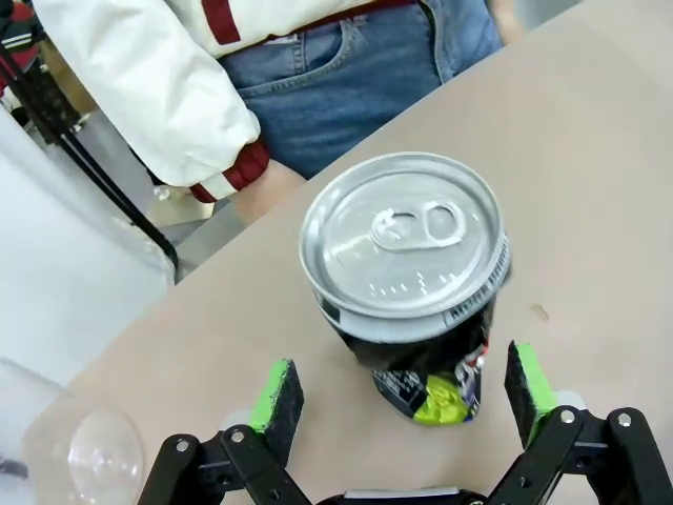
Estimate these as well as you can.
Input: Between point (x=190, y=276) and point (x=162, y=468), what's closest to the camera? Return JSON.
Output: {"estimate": "point (x=162, y=468)"}
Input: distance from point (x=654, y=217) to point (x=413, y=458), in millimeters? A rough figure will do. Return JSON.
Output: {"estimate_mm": 236}
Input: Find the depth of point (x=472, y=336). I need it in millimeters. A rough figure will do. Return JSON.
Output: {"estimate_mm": 102}
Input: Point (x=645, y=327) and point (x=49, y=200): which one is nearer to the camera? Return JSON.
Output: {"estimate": "point (x=645, y=327)"}
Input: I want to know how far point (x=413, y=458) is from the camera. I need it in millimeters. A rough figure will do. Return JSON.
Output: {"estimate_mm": 174}
